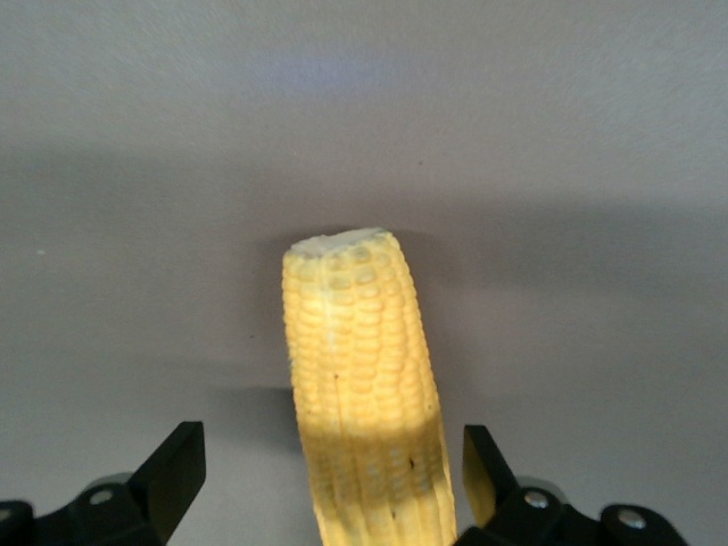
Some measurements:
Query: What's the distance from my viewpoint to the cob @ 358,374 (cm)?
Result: Estimated at 12.5 cm.
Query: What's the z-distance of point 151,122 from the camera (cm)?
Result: 14.5 cm.
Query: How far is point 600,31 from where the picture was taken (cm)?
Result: 13.2 cm.
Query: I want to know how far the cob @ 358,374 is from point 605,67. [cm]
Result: Close to 12.0 cm.
